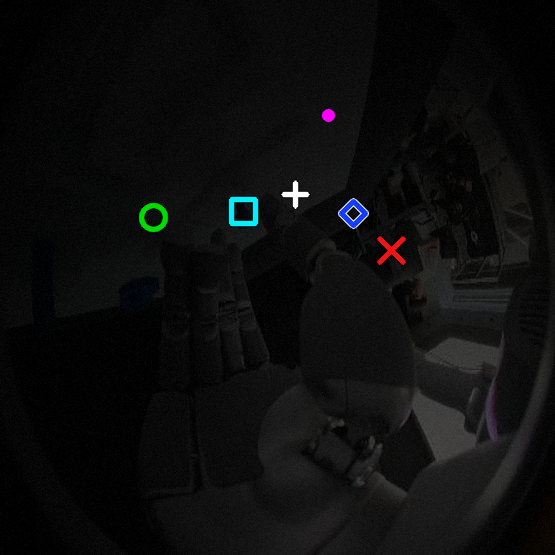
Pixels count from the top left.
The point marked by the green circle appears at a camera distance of four inches.
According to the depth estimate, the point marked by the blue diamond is sixteen inches from the camera.
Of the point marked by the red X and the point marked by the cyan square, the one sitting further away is the point marked by the red X.
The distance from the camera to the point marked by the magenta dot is three inches.
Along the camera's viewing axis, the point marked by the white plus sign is seven inches out.
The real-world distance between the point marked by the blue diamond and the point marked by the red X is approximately thirty-four inches.
